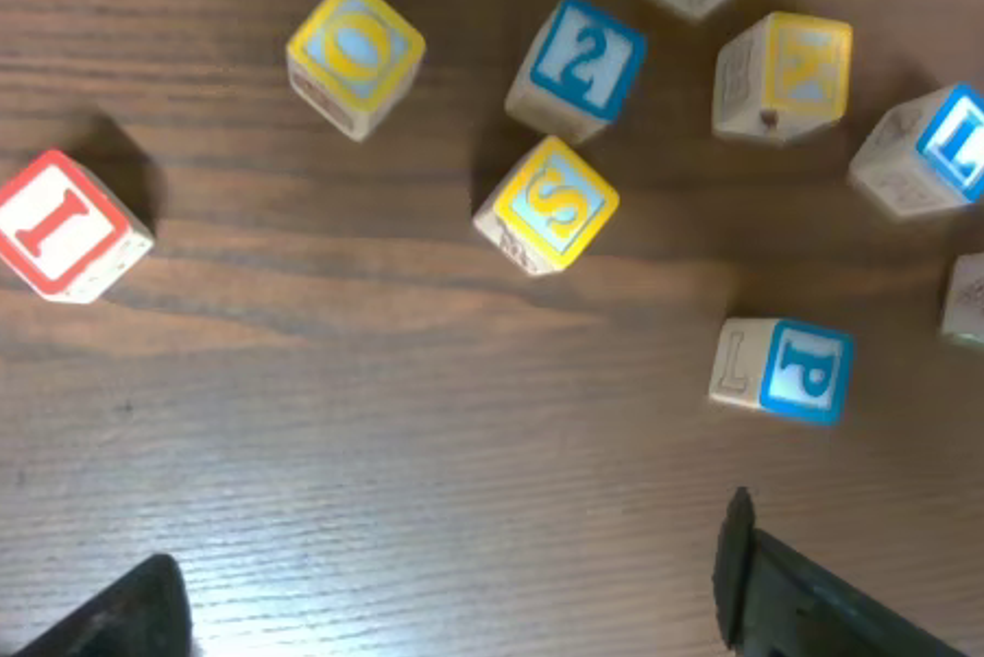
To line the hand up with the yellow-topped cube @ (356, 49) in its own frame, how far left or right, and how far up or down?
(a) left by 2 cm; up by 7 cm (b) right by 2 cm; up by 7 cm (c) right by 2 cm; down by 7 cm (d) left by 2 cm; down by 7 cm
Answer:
a
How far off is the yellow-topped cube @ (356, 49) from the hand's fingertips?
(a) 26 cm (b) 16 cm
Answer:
b
